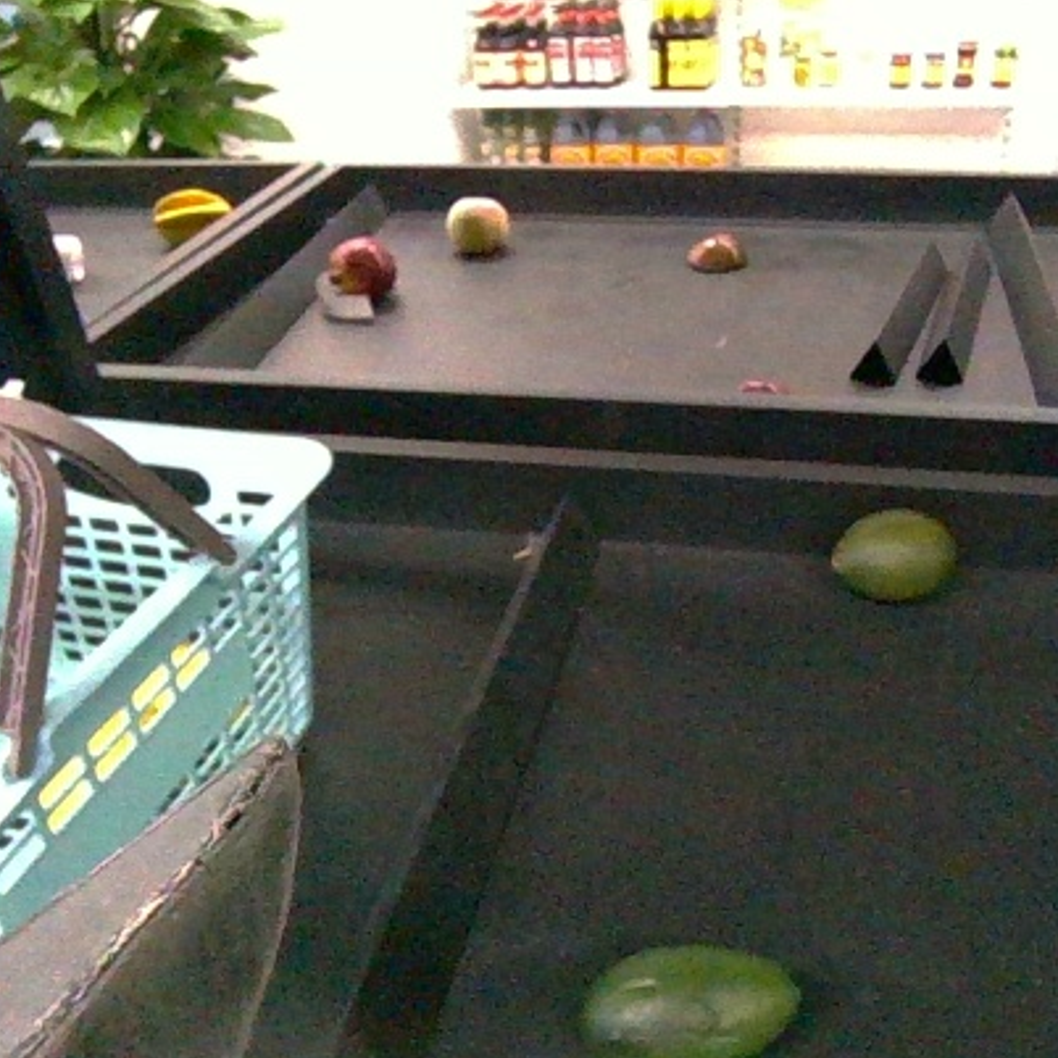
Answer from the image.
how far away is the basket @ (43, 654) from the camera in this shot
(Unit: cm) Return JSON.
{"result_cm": 37}
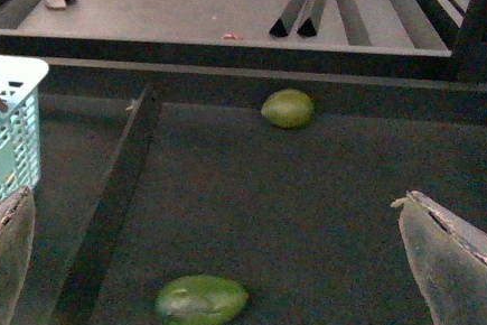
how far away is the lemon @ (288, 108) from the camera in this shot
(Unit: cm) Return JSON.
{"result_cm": 77}
